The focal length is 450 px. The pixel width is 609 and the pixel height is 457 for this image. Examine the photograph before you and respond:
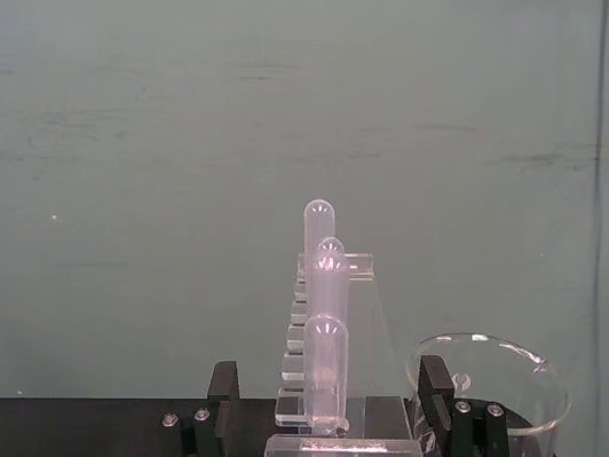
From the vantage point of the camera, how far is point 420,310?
2.652 ft

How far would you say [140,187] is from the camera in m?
0.731

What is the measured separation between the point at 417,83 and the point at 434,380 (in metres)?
0.592

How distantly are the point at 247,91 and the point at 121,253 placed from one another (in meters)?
0.353

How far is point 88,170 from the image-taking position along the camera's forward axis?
72.3 centimetres

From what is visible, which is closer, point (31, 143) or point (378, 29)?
point (378, 29)

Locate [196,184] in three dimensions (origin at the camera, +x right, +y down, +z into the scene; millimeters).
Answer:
(-175, -71, 729)

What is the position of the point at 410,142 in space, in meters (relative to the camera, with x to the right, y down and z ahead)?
(0.163, -0.133, 0.691)

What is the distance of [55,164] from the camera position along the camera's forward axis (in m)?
0.720

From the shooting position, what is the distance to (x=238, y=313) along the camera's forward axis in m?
0.817

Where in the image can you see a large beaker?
(493,392)

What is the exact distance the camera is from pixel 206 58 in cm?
65.6

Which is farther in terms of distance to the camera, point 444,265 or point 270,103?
point 444,265

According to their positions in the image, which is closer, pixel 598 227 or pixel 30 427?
pixel 30 427

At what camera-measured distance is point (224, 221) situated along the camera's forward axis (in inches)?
29.56

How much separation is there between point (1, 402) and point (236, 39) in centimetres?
52.3

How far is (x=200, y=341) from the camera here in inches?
33.04

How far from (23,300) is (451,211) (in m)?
0.760
